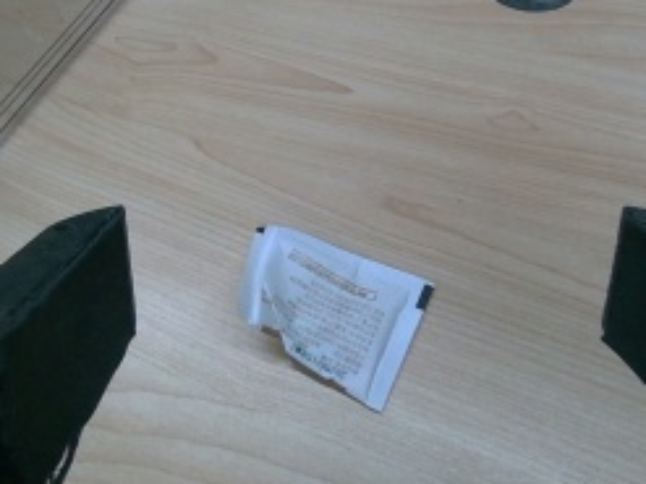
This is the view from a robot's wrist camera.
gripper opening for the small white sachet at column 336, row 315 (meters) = 0.062
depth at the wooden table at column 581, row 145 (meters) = 0.236
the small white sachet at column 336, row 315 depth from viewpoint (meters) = 0.198
